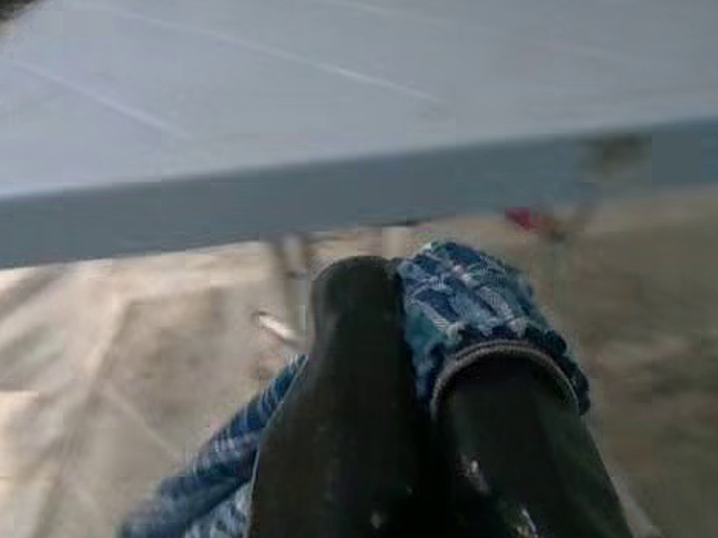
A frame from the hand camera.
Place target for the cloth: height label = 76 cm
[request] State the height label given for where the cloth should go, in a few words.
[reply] 76 cm
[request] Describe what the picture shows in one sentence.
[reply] Two dark gripper fingers hold a blue patterned cloth near the edge of a pale grey surface, with a blurry beige floor below.
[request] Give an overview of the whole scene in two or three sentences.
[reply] A gripper with two dark, shiny fingers is holding a blue and white patterned cloth. Beyond it is the edge of a flat, pale grey surface that looks like a tabletop. The floor underneath is beige and blurry, with a small red item visible below the edge of the surface.
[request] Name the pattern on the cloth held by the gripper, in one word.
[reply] Plaid
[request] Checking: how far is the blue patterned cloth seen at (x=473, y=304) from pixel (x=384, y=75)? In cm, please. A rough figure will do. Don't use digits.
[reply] Thirty-two centimetres.
